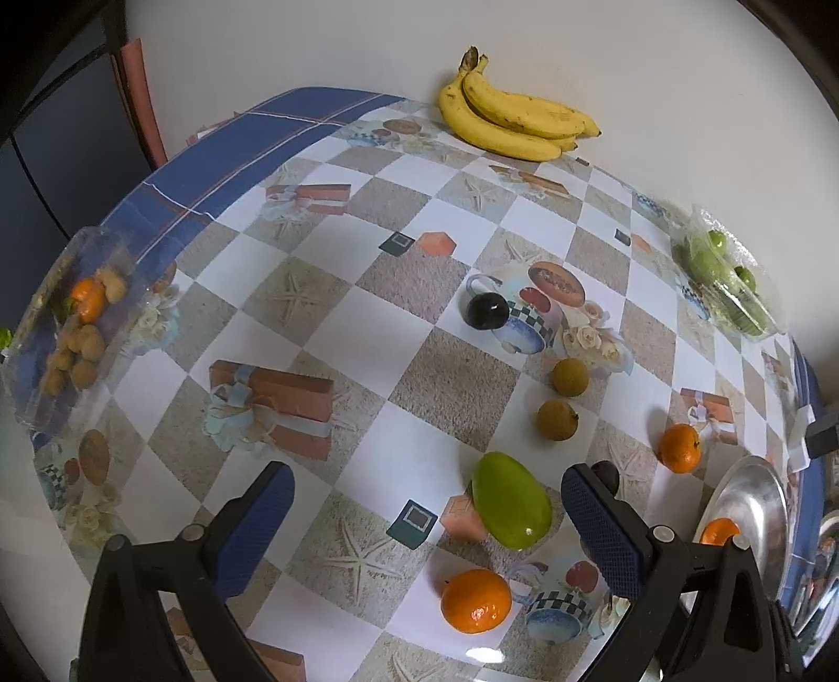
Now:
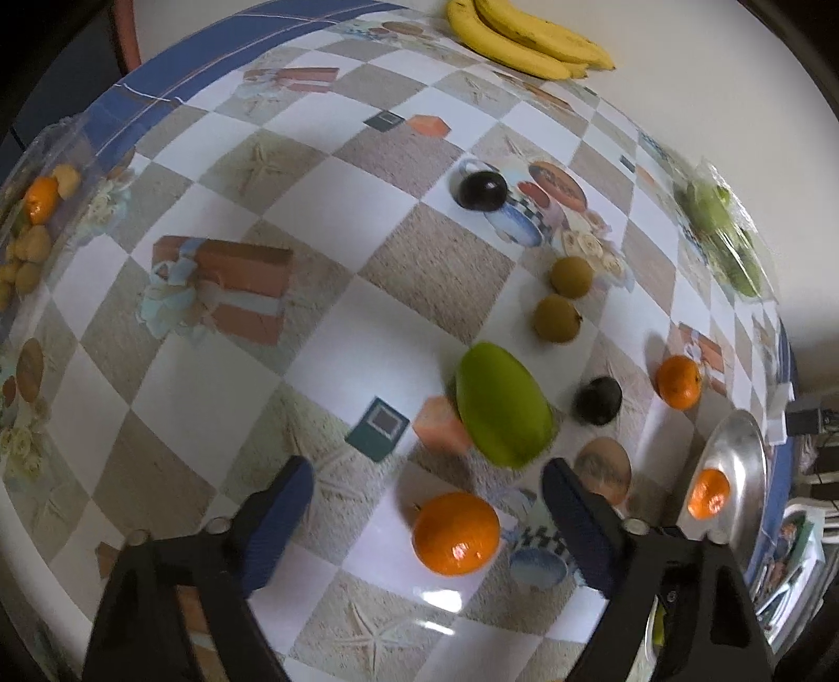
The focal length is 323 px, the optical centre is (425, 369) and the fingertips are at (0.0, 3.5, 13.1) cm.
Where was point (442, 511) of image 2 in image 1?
[464, 583]
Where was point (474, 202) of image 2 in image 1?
[482, 322]
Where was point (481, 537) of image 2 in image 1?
[495, 602]
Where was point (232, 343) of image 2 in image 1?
[289, 458]
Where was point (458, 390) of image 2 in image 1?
[473, 489]
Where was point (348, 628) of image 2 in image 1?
[390, 677]
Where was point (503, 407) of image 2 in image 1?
[507, 504]
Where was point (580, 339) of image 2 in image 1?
[579, 433]
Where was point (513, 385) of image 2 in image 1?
[515, 486]
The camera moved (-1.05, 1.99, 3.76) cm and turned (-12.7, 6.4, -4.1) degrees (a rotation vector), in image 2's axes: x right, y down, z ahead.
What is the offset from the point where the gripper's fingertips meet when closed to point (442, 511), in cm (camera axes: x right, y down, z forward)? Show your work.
In image 1: (464, 583)
Lens distortion: too large to triangulate
Depth by eye ~ 11.6 cm
Right of the camera ~ 0.7 cm
Down from the camera ~ 5.5 cm
From the fingertips = (right, down, depth) - fingertips = (0.7, 5.5, 11.6) - (0.0, 3.5, 13.1) = (0.7, 2.0, -1.5) cm
Is that point where the fingertips would close? maybe
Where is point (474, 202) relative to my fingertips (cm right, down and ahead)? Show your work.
In image 1: (482, 322)
Lens distortion: too large to triangulate
Depth by eye ~ 16.1 cm
Right of the camera ~ 2.8 cm
Down from the camera ~ -9.3 cm
From the fingertips = (right, down, depth) - fingertips = (2.8, -9.3, 16.1) - (0.0, 3.5, 13.1) = (2.8, -12.8, 3.0) cm
Is that point where the fingertips would close? no
